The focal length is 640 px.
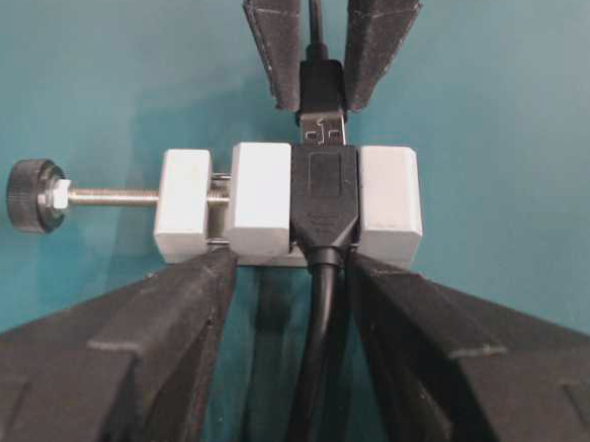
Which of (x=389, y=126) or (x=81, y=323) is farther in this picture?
(x=389, y=126)

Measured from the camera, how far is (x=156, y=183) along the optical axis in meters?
0.178

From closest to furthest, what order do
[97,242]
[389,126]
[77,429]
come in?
1. [77,429]
2. [97,242]
3. [389,126]

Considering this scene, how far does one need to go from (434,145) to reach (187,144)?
0.071m

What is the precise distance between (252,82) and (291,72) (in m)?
0.046

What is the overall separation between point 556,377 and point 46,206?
119 millimetres

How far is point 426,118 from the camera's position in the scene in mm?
193

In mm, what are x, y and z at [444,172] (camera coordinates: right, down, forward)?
(42, -14, 183)

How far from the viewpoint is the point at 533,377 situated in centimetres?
7.6

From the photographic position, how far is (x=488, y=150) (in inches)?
7.40

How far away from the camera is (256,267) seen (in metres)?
0.166

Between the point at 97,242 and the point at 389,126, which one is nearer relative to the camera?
the point at 97,242

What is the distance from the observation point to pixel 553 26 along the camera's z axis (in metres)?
0.213

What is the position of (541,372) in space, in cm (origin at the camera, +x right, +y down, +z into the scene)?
(2.9, 1.8, 7.7)

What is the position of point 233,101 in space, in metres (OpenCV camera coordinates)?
(-0.018, -0.036, 0.193)

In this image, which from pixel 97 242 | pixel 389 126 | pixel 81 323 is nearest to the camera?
pixel 81 323

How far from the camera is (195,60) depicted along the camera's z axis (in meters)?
0.200

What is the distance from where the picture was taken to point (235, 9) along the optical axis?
0.694 ft

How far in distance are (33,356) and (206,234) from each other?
3.12 inches

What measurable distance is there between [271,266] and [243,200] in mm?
25

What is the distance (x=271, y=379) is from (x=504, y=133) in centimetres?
10.0

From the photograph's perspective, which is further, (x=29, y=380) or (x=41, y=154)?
(x=41, y=154)

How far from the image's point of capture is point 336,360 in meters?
0.154
